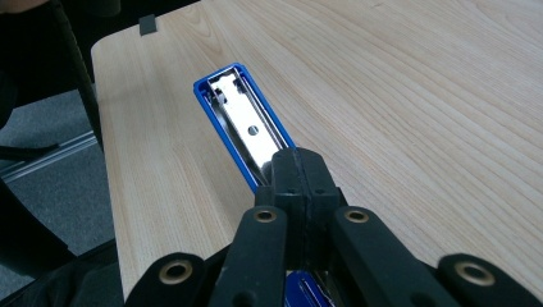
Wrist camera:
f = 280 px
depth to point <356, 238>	0.06 m
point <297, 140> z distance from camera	0.20 m
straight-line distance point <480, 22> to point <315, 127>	0.19 m
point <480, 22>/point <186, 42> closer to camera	point <480, 22>
